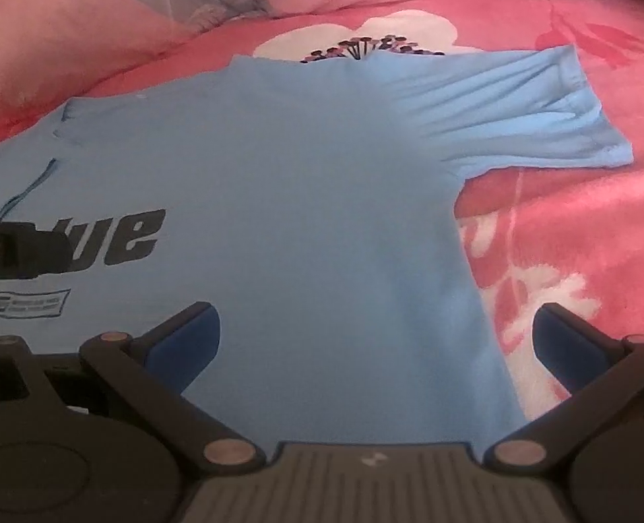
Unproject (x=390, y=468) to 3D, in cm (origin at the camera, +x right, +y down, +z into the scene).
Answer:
(0.8, 2.6, 5.7)

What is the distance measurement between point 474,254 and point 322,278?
68mm

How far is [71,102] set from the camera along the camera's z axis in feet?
1.470

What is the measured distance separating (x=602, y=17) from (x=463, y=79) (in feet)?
0.709

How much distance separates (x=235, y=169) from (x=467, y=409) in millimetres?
212

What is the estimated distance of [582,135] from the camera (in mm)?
261

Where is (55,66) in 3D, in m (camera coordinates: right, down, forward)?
(-0.294, -0.197, 0.445)

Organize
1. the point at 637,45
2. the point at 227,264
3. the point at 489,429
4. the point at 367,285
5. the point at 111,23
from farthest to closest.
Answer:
the point at 111,23 → the point at 637,45 → the point at 227,264 → the point at 367,285 → the point at 489,429

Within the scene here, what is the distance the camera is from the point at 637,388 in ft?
0.218

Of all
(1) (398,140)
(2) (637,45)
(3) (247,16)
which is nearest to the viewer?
(1) (398,140)

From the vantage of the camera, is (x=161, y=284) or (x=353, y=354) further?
(x=161, y=284)

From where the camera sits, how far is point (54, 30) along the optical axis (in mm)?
422

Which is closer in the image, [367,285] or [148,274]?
[367,285]

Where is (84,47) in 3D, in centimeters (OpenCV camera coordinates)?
(-26.0, -21.6, 44.5)

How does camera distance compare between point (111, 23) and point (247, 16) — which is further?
point (247, 16)

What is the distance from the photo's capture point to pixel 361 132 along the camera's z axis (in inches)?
11.95

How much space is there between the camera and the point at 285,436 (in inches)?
6.63

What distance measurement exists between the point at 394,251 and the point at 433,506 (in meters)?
0.172

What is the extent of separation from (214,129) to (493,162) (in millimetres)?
205

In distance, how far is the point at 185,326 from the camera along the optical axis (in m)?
0.111

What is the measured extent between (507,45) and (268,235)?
289 millimetres

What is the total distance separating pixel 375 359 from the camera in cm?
18.2

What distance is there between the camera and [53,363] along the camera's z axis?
8.2 cm
